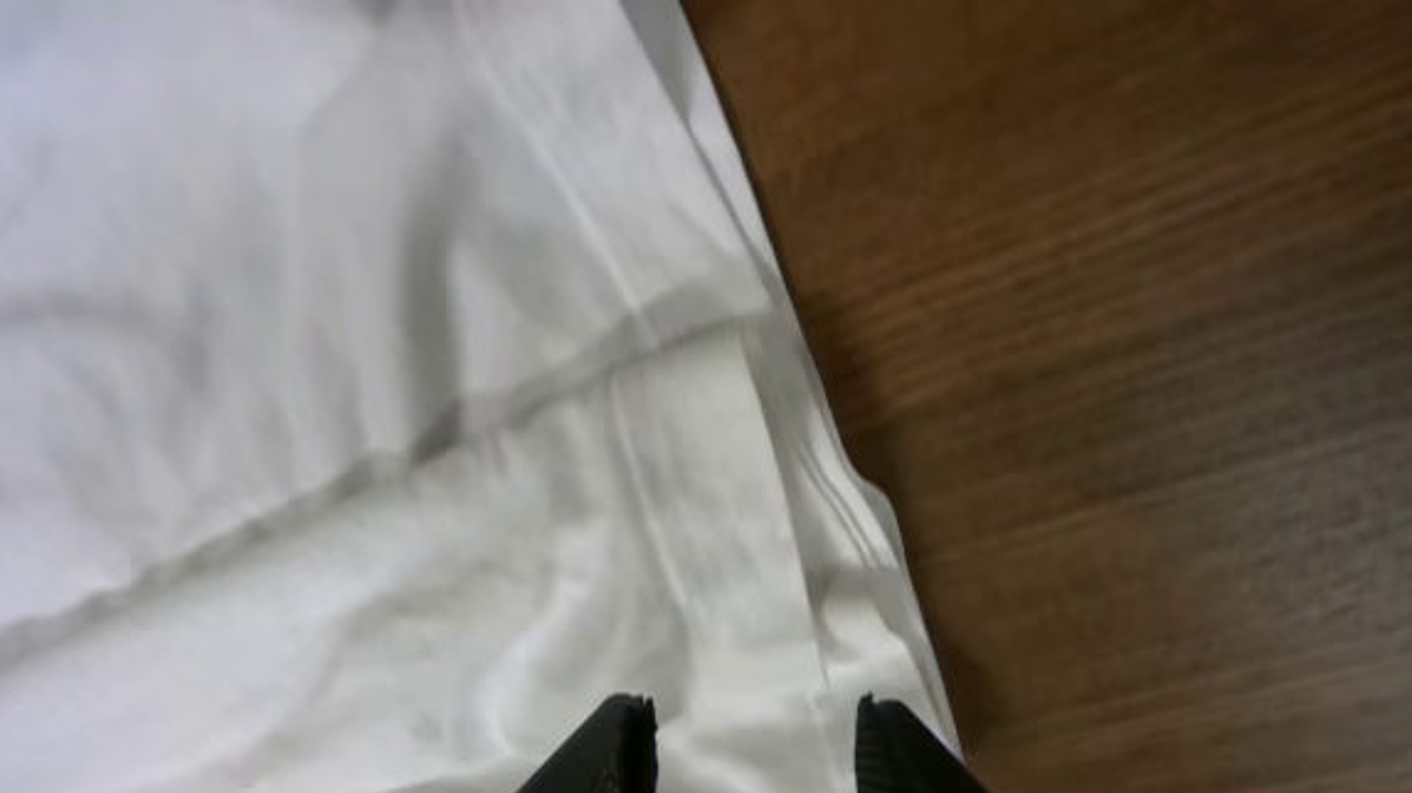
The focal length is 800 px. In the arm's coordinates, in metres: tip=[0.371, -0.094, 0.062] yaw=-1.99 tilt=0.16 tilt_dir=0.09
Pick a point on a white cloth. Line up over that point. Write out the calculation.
White cloth: pixel (420, 488)
Spot straight below the gripper: (784, 508)
Error right in the picture ≈ -0.079 m
Error up in the picture ≈ 0.001 m
Picture right, in the arm's axes = (cos(yaw), sin(yaw)) = (cos(-1.99), sin(-1.99)) = (-0.407, -0.913)
Picture up, in the arm's axes = (-sin(yaw), cos(yaw)) = (0.913, -0.407)
Move = error right × picture right + error up × picture up = -0.079 × (-0.407, -0.913) + 0.001 × (0.913, -0.407) = (0.033, 0.072) m
Goal = tip + move = (0.371, -0.094) + (0.033, 0.072) = (0.404, -0.022) m
Length of the move = √(0.033² + 0.072²) = 0.079 m
Lined up already (within 0.02 m)? 0.079 ≥ 0.02, so no
